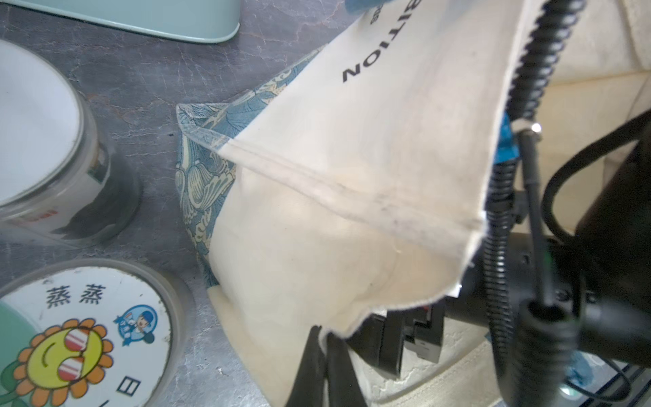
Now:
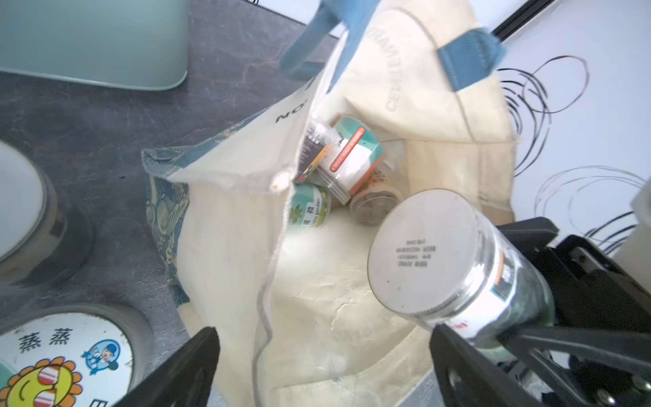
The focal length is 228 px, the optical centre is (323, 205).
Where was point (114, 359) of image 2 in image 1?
[150, 330]
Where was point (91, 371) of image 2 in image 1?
[123, 341]
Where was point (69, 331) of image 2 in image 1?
[102, 289]
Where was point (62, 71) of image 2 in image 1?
[115, 15]
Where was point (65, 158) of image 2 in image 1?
[117, 111]
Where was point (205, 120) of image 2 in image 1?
[256, 80]
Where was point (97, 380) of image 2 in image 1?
[130, 352]
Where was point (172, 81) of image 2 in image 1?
[223, 33]
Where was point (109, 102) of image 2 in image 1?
[161, 56]
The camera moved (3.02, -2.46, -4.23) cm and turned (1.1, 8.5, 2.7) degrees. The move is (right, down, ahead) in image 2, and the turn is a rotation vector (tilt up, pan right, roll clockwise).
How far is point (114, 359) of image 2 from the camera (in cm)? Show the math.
Same point in image 1: (150, 330)
Lens distortion: small, but non-square pixels can throw off triangulation
Depth by eye ~ 14.2 cm
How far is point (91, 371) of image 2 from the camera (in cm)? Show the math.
Same point in image 1: (123, 341)
Lens distortion: small, but non-square pixels can throw off triangulation
Depth by eye ~ 13.6 cm
